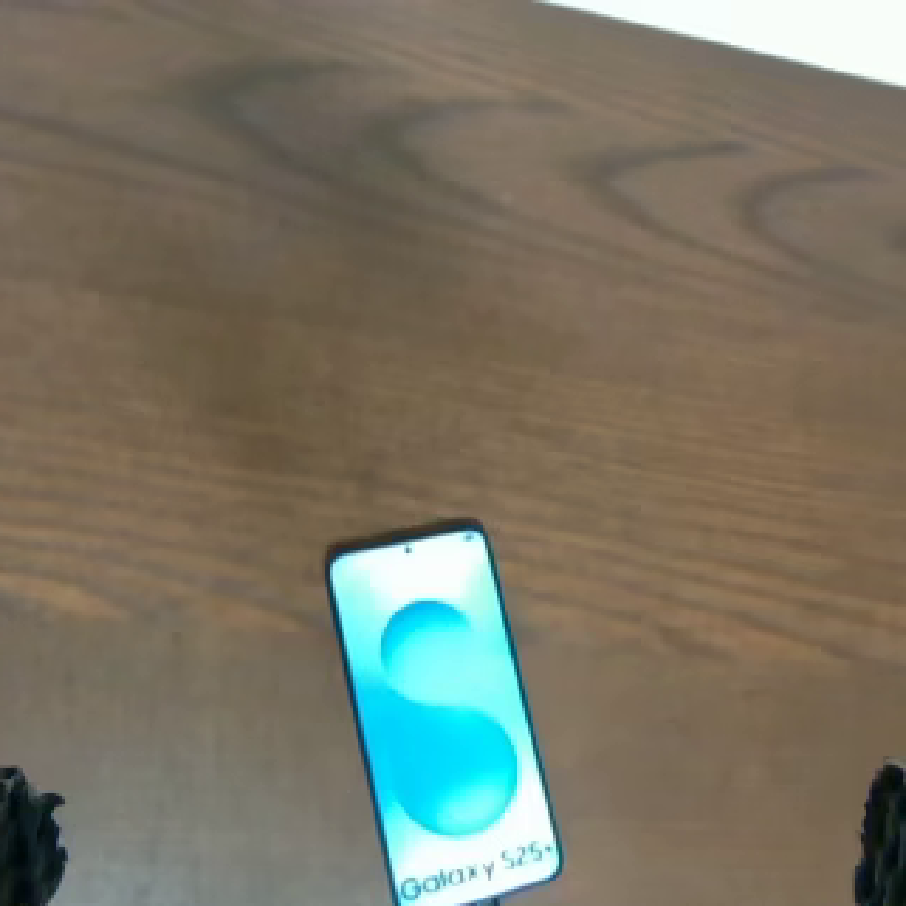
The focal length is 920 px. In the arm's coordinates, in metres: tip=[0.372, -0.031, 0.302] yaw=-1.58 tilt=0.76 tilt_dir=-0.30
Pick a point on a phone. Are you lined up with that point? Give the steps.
Phone: pixel (469, 834)
Going straight down, the gripper lands at: (271, 772)
Offset right in the image ≈ 0.083 m
Offset up in the image ≈ -0.025 m
Image right, in the arm's axes = (cos(yaw), sin(yaw)) = (cos(-1.58), sin(-1.58)) = (-0.009, -1.000)
Image up, in the arm's axes = (-sin(yaw), cos(yaw)) = (1.000, -0.009)
Move = offset right × image right + offset up × image up = 0.083 × (-0.009, -1.000) + (-0.025) × (1.000, -0.009) = (-0.026, -0.083) m
New position = tip + move = (0.372, -0.031) + (-0.026, -0.083) = (0.346, -0.114) m
Distance to move = √((-0.026)² + (-0.083)²) = 0.087 m
Lined up (within 0.02 m)? 0.087 ≥ 0.02, so no
